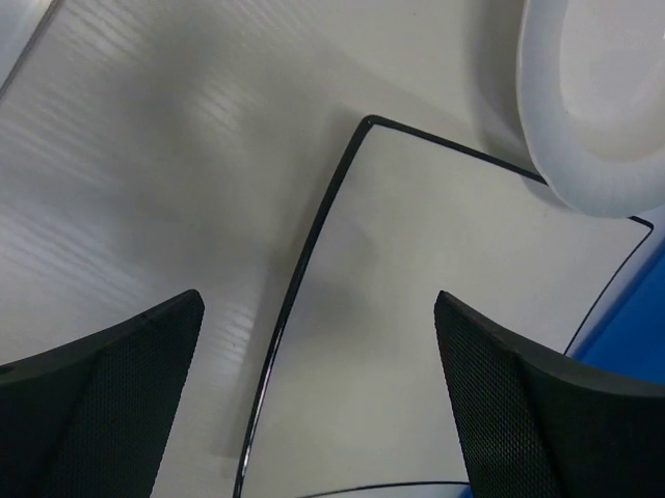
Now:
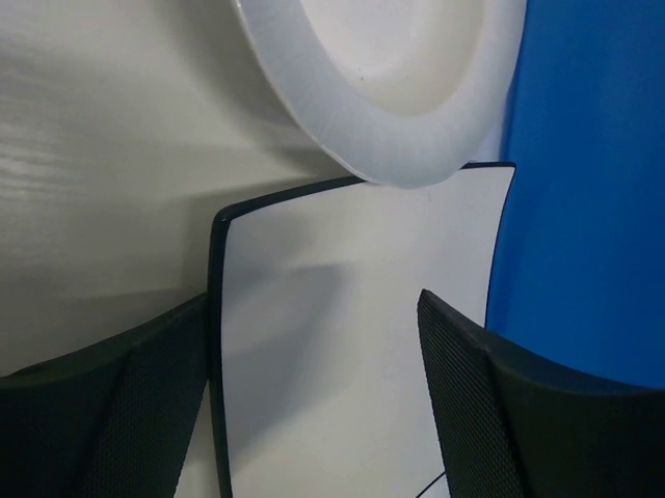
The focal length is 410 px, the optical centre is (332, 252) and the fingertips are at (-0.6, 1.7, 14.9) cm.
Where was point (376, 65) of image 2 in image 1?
[590, 110]
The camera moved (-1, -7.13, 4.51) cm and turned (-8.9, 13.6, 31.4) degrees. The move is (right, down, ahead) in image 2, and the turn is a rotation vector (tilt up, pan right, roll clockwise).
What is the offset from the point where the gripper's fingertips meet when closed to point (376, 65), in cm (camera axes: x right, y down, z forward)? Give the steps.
Same point in image 1: (590, 110)
Lens distortion: small
Corrected for the turn = (590, 110) rotated by (8.9, -13.6, -31.4) degrees = (367, -38)
Disparity in y = -38 - 65 = -103 px
Pixels from centre = -38 - 252 = -290 px
Depth = (focal length * move down - pixels from centre * move ahead) / disparity = (410 * (-7.13) - (-290) * 4.51) / (-103) = (-2923.3 - (-1307.9)) / (-103) = -1615.4 / (-103) = 15.7 cm
Right of the camera = (x - centre x) * depth / focal length = (376 - 332) * 15.7 / 410 = 1.7 cm
Down from the camera = (y - centre y) * depth / focal length = (65 - 252) * 15.7 / 410 = -7.2 cm
From the fingertips = (right, down, depth) - fingertips = (1.7, -7.2, 15.7) - (-0.6, 1.7, 14.9) = (2.3, -8.9, 0.8) cm
Between the fingers? no
